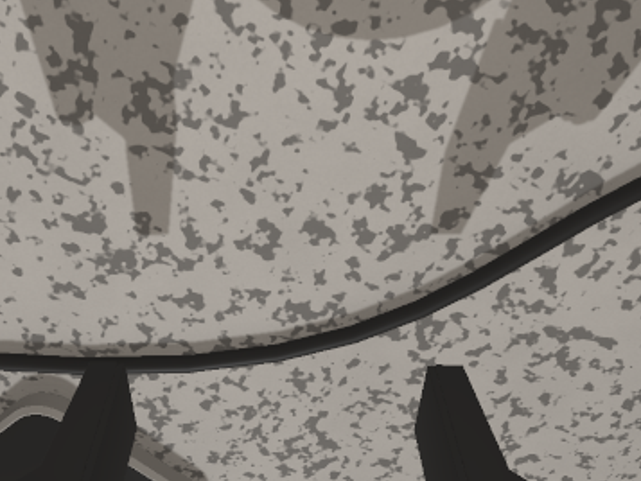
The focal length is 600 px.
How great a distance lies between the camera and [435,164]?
140 mm

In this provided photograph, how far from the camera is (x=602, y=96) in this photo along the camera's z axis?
13.4 centimetres

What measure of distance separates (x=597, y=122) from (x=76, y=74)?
11.4cm

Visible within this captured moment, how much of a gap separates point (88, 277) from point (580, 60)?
0.410 feet

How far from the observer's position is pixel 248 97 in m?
0.129

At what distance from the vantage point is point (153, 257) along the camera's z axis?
148mm

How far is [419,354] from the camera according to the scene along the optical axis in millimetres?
171

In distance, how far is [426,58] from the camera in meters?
0.127

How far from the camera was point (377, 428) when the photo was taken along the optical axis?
18.6cm

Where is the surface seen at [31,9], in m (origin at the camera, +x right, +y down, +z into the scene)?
(-0.057, -0.046, 0.116)

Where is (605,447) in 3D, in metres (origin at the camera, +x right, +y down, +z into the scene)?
(0.091, 0.067, 0.197)

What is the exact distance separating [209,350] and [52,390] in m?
0.049

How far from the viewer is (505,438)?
0.631ft

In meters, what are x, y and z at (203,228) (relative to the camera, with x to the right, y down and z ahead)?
(-0.029, -0.003, 0.145)

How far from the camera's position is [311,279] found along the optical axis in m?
0.155
